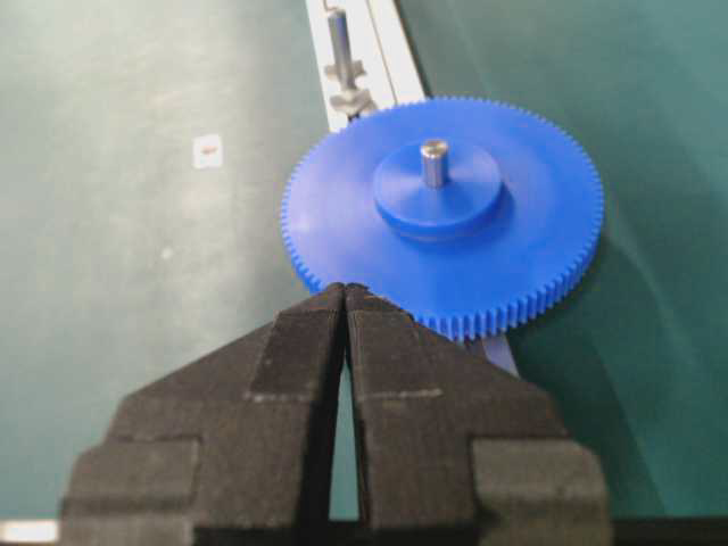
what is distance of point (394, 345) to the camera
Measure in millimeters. 108
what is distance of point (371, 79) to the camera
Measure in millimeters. 475
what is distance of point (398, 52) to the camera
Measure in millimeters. 489
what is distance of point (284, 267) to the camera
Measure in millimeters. 395
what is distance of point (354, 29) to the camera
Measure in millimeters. 514
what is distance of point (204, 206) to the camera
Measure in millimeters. 434
